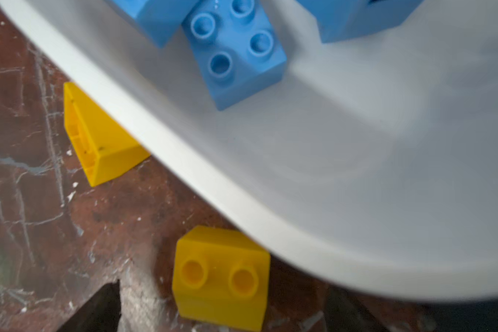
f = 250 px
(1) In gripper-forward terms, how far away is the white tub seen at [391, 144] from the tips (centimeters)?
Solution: 2.6 centimetres.
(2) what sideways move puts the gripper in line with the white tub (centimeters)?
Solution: 6.6 centimetres right.
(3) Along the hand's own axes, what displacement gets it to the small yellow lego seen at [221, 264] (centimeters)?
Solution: 0.0 centimetres right, 1.9 centimetres up, 0.3 centimetres back.
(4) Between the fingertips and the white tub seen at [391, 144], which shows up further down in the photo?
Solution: The fingertips.
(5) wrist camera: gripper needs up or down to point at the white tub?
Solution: Up.
